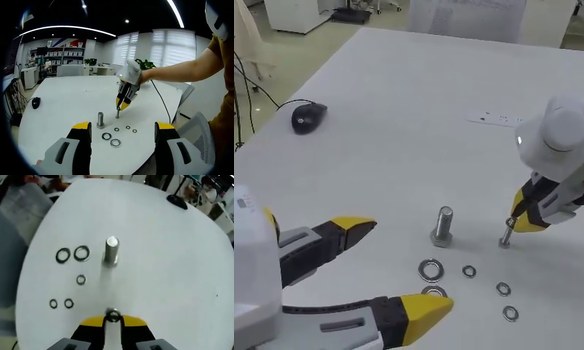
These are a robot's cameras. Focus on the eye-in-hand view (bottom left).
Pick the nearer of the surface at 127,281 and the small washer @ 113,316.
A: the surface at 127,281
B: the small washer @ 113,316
B
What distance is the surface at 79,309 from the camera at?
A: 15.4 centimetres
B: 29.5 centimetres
A
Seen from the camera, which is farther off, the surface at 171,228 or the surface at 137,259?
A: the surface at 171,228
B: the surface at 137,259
A
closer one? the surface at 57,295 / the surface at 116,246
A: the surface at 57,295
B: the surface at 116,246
B
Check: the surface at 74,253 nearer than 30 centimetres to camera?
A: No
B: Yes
B
